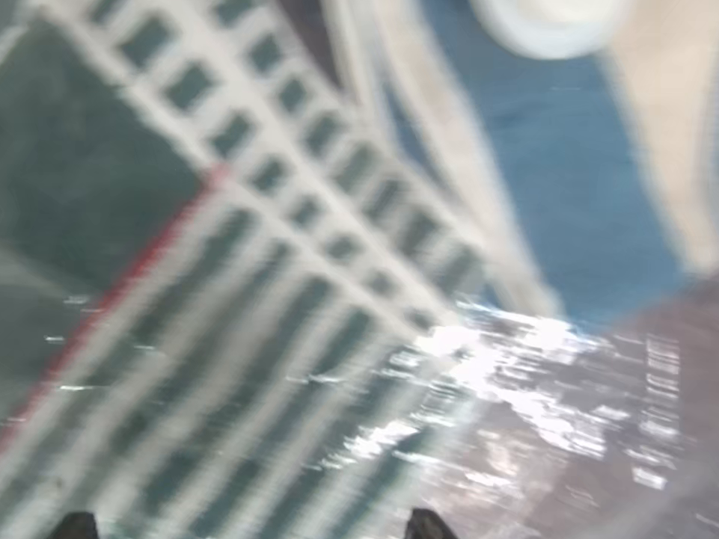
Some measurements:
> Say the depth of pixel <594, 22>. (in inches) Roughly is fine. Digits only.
6
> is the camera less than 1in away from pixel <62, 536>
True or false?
False
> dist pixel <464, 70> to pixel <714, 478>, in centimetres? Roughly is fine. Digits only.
17
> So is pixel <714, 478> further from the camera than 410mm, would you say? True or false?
False
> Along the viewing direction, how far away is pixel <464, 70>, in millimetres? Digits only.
169
